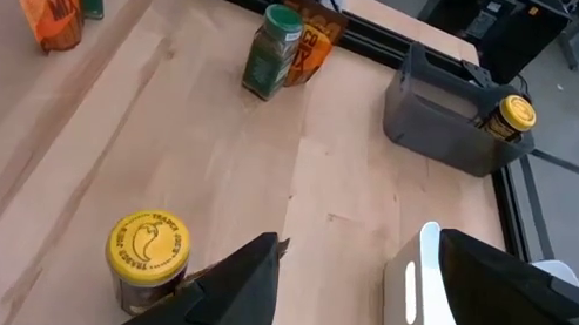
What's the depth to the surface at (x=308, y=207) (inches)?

16.6 inches

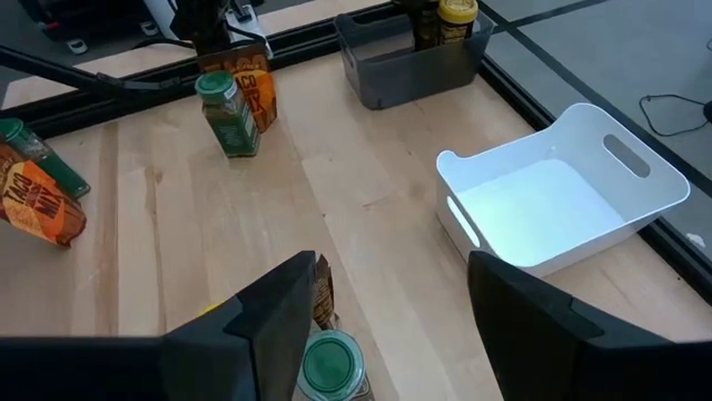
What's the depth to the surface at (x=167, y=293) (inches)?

14.9 inches

